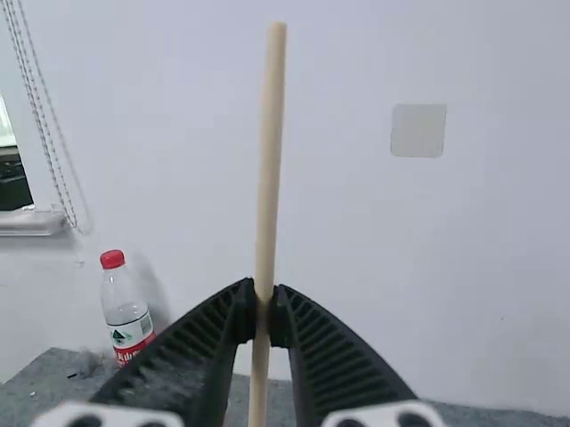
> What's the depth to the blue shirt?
Blue shirt not visible.
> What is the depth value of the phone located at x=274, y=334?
Can't see any phone.
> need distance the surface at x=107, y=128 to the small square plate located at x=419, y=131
Approximately 39.2 cm.
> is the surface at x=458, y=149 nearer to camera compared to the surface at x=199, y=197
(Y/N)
Y.
